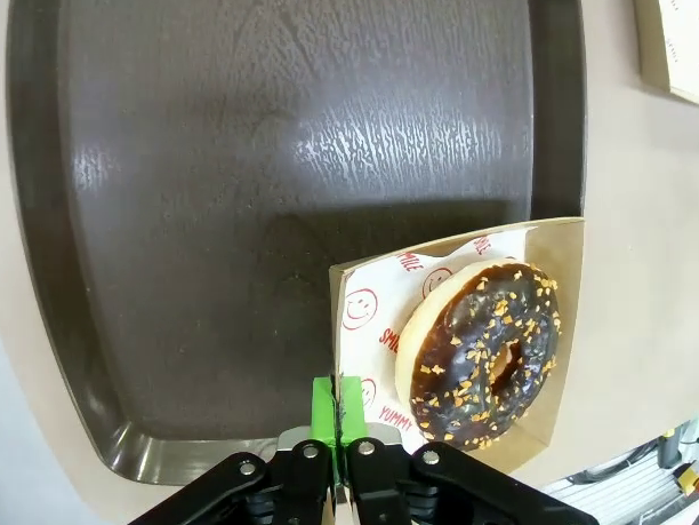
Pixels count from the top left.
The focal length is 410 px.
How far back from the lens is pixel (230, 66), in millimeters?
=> approximately 175 mm
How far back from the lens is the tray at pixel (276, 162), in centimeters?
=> approximately 19.3 cm
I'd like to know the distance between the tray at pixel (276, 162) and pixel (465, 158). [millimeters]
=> approximately 96 mm
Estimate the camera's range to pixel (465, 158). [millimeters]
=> approximately 205 mm
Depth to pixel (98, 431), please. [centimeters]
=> approximately 20.7 cm
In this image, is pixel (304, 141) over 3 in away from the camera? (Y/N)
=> Y
